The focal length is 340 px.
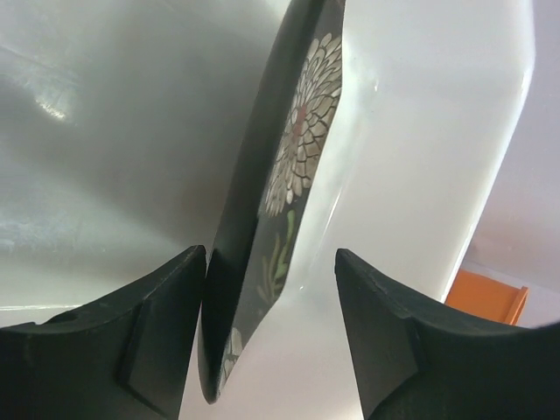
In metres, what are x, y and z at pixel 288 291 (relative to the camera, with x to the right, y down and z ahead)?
(0.015, 0.079, 0.347)

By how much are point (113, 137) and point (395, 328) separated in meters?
0.16

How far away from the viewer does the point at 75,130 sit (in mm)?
163

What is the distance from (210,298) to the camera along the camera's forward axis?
0.12 metres

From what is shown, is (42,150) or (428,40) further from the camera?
(428,40)

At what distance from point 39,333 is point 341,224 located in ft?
1.03

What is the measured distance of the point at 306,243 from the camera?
341 millimetres

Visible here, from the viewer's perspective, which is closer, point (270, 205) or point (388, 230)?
point (270, 205)

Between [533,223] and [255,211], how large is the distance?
65.6 centimetres

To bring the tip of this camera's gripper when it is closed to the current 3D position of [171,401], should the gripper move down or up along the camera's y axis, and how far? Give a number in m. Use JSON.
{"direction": "down", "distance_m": 0.039}

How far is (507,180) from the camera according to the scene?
1.644ft

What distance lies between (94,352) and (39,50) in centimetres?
14.4

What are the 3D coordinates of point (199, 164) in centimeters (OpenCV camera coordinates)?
(-4.6, -3.0, 21.3)

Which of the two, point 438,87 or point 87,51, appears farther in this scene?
point 438,87

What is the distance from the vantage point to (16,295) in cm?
16.8

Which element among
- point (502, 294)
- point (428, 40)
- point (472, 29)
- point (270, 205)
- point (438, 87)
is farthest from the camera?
point (502, 294)

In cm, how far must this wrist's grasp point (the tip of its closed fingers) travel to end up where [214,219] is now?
9.4

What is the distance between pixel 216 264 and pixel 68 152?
0.333ft

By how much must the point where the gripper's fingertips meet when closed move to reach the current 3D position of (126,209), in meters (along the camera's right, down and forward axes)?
(-0.081, -0.020, 0.042)

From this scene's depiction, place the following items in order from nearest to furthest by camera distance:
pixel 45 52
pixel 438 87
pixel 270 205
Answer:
pixel 270 205
pixel 45 52
pixel 438 87

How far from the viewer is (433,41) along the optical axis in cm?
26.6

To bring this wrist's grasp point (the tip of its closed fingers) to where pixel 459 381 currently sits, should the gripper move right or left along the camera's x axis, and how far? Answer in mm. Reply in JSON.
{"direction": "right", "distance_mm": 32}

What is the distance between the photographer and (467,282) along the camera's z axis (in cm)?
68.5

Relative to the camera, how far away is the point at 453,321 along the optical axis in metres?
0.07

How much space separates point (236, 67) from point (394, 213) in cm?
19.7

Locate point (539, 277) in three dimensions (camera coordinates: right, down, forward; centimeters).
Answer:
(63.1, 15.3, 80.3)

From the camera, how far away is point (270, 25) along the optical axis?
22.4cm
